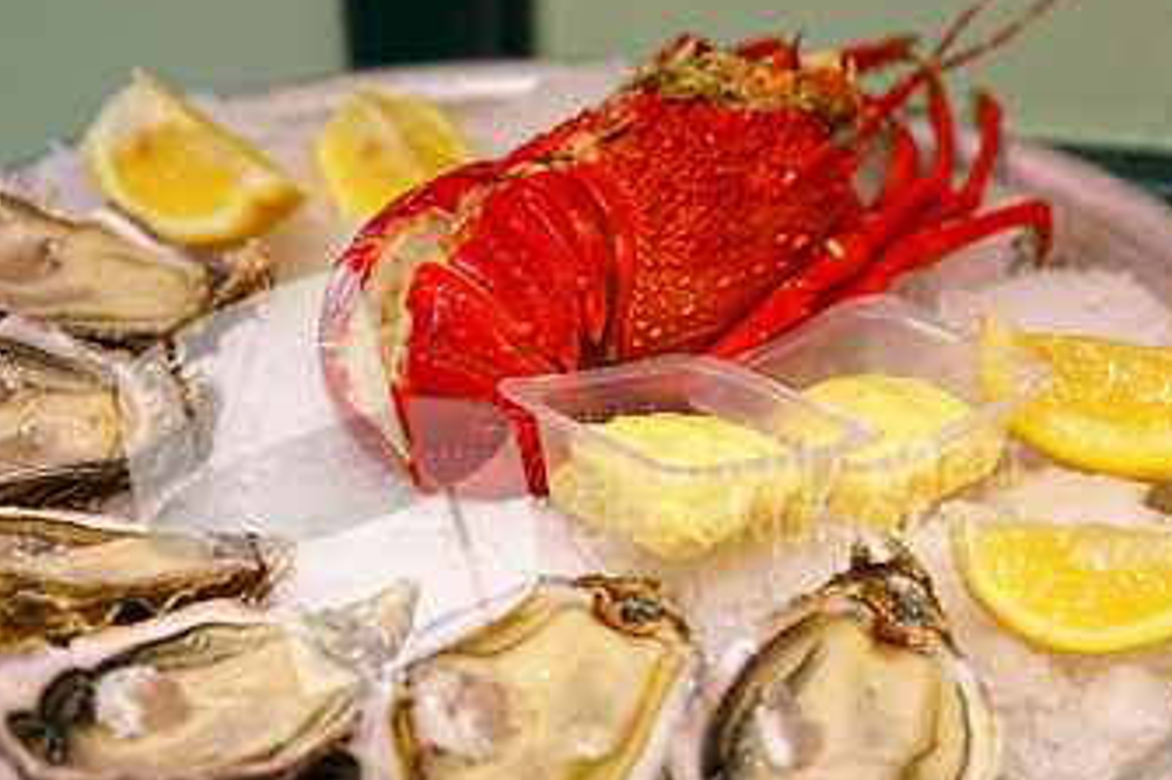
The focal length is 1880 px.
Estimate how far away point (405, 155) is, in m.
0.593
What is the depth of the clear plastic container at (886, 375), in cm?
49.7
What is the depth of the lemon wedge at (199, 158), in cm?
57.2
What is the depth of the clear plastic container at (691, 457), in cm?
44.2
